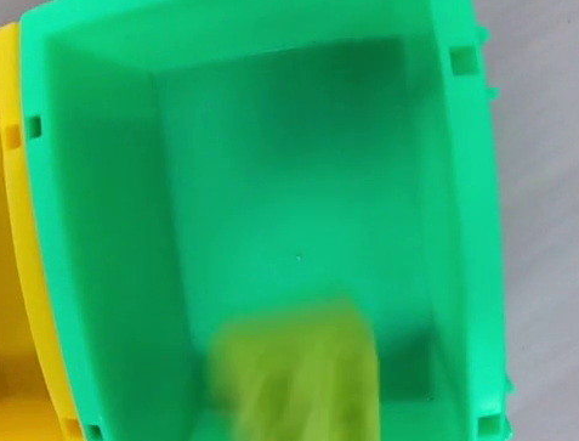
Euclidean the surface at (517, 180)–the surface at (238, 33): 11 centimetres
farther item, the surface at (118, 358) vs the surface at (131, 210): the surface at (131, 210)
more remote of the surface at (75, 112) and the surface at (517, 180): the surface at (517, 180)
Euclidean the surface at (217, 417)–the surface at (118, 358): 7 centimetres
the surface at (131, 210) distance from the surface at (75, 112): 4 centimetres
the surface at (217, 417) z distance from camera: 20 centimetres
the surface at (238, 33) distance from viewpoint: 16 centimetres
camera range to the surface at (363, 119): 19 centimetres
